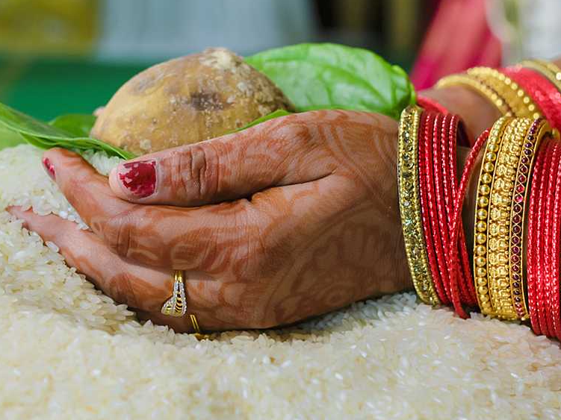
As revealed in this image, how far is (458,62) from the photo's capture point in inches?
71.0

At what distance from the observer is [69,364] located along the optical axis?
0.41 m

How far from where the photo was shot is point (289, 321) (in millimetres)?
500

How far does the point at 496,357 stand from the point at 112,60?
3710mm

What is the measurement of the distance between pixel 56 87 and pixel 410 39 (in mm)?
1344

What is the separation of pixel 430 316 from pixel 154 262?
12 cm

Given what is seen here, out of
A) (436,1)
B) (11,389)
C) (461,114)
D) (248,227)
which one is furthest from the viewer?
(436,1)

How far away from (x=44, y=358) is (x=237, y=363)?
2.9 inches

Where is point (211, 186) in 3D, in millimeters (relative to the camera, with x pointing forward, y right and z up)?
(479, -29, 10)

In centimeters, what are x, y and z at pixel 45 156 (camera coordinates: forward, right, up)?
(52, -11, 2)

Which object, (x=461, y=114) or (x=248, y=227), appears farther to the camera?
(x=461, y=114)

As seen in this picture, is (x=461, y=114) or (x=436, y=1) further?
(x=436, y=1)

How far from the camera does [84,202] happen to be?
19.0 inches

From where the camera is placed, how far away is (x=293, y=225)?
1.55 ft

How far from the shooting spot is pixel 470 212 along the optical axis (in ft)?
1.66

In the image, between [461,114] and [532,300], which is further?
[461,114]

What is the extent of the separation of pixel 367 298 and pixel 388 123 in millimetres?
81

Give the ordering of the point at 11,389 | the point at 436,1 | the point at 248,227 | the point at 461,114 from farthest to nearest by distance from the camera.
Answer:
the point at 436,1
the point at 461,114
the point at 248,227
the point at 11,389

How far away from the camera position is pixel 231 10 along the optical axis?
415 cm

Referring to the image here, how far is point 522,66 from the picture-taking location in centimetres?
64

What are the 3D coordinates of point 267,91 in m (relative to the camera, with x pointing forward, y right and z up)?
(0.55, -0.01, 0.06)

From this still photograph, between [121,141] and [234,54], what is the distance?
0.25 feet

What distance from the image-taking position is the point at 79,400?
392 millimetres
